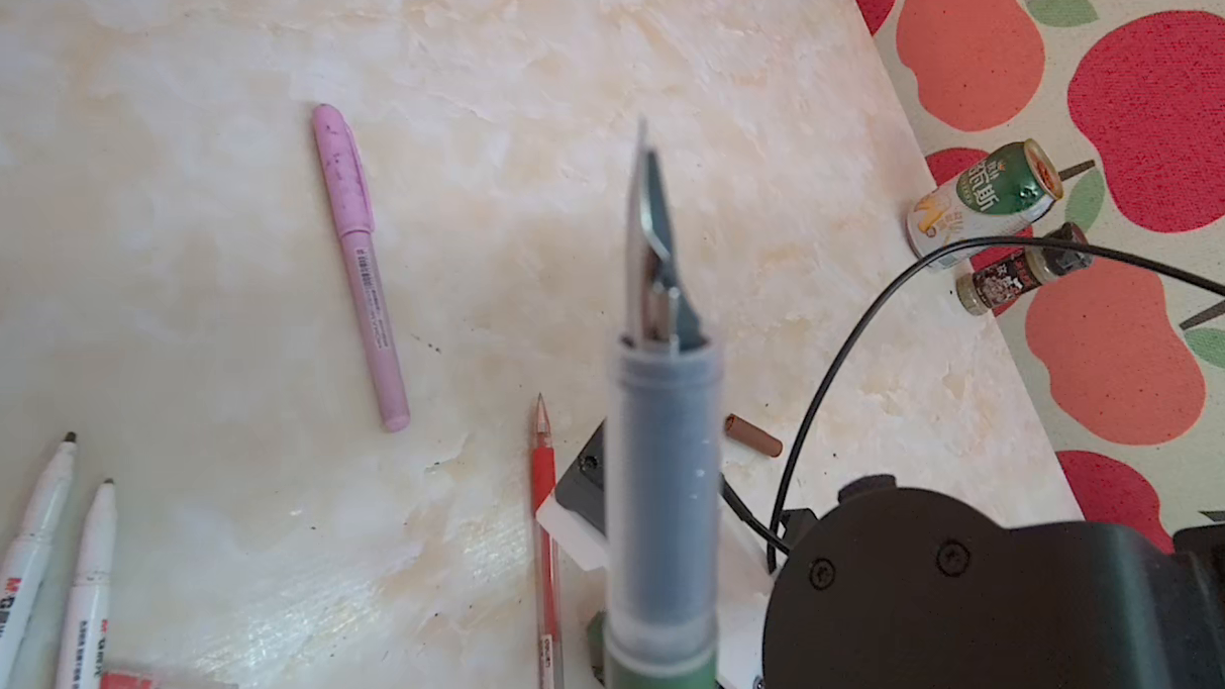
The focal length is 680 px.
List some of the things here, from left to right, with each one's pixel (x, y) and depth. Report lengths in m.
- pink highlighter: [342, 169]; 0.292 m
- red pen cap: [342, 170]; 0.292 m
- green beverage can: [1016, 184]; 0.550 m

